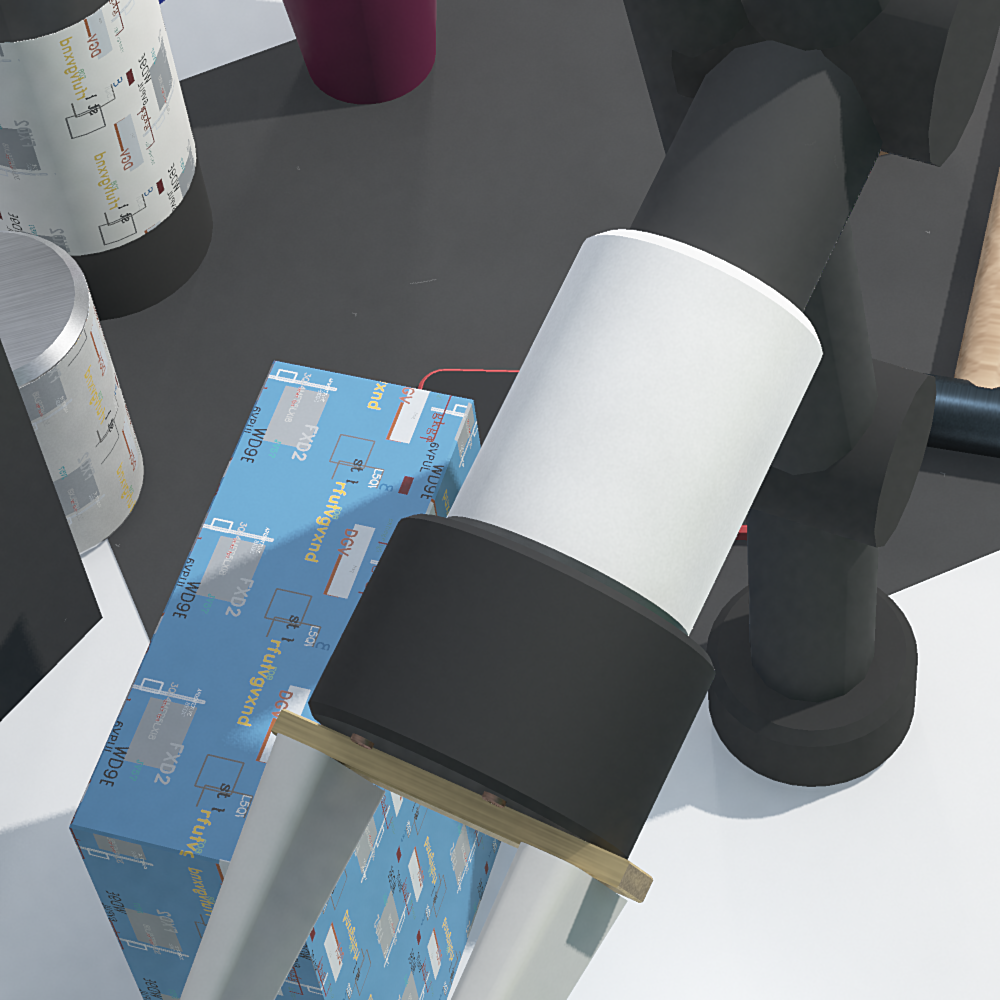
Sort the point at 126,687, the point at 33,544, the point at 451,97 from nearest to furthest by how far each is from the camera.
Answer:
the point at 33,544 → the point at 126,687 → the point at 451,97

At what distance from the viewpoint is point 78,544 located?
3.425 ft

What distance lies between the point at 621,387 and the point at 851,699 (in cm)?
38.9

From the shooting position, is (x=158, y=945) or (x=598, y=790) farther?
(x=158, y=945)

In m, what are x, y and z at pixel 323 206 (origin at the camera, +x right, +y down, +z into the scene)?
(-0.071, -0.118, 1.142)

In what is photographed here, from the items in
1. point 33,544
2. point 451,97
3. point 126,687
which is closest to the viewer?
point 33,544

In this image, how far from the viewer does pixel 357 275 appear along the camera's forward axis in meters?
1.120

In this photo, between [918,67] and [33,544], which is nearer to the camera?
[918,67]

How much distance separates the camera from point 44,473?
34.14 inches

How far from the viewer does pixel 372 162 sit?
1.154 meters

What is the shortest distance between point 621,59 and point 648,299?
0.605 m

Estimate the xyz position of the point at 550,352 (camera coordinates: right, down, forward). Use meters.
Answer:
(0.011, -0.031, 0.595)

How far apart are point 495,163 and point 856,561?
32.1cm

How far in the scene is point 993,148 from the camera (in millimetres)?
1130

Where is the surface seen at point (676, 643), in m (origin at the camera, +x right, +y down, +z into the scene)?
(0.036, 0.029, 0.575)

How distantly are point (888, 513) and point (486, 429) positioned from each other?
0.243 metres

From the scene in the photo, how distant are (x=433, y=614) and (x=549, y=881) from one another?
0.190 feet

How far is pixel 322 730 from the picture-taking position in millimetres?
606

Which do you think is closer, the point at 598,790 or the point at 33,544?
the point at 598,790

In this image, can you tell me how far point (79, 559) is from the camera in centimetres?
90.7

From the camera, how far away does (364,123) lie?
116.6cm

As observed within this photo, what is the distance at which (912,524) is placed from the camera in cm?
103.0

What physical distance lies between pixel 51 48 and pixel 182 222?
0.403ft
